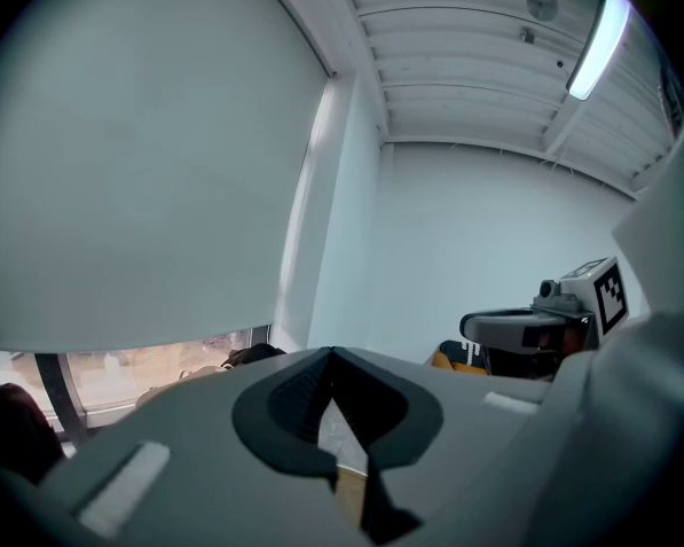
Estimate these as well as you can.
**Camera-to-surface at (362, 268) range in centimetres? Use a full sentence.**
From the look of it, the surface at (362, 268) is 146.7 centimetres from the camera.

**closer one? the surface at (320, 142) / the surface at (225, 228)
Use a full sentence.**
Between the surface at (320, 142) and the surface at (225, 228), the lens is nearest to the surface at (225, 228).

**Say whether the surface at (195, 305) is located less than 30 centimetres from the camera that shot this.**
nope

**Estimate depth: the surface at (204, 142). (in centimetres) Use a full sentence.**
Seen from the camera, the surface at (204, 142) lies at a depth of 36.3 centimetres.

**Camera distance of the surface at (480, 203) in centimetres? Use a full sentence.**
The scene depth at the surface at (480, 203) is 142.6 centimetres.

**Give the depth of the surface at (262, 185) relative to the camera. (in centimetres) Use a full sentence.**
The camera sees the surface at (262, 185) at a depth of 63.2 centimetres.

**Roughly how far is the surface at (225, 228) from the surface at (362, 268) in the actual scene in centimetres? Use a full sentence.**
The straight-line distance between the surface at (225, 228) and the surface at (362, 268) is 112.0 centimetres.

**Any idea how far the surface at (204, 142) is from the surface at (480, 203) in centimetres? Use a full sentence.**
The distance from the surface at (204, 142) to the surface at (480, 203) is 215.4 centimetres.

